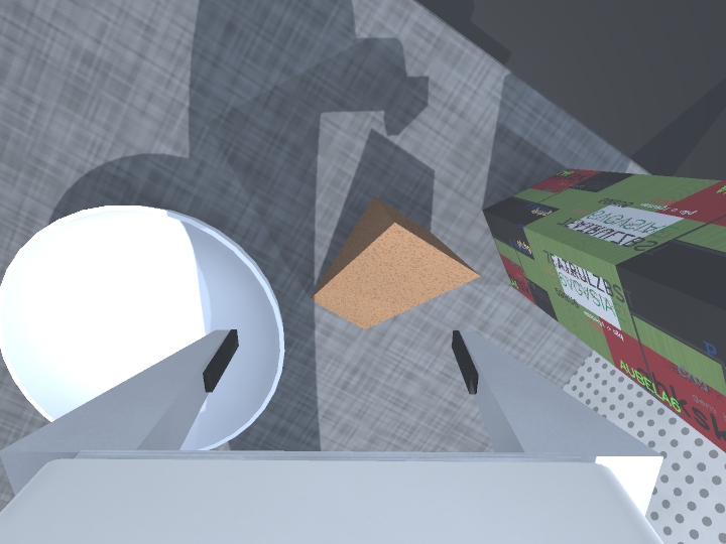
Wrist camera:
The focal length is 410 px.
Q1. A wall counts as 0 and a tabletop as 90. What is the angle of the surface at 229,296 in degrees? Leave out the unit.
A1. 77

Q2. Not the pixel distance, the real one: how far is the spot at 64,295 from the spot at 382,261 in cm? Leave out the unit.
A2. 23.5

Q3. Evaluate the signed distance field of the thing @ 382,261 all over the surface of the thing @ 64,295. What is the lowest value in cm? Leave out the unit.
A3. 3.7

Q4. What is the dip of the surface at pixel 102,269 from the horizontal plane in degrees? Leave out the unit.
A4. 44

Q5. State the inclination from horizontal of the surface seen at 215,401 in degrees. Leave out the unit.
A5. 60

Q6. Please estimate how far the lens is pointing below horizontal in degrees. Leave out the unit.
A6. 73

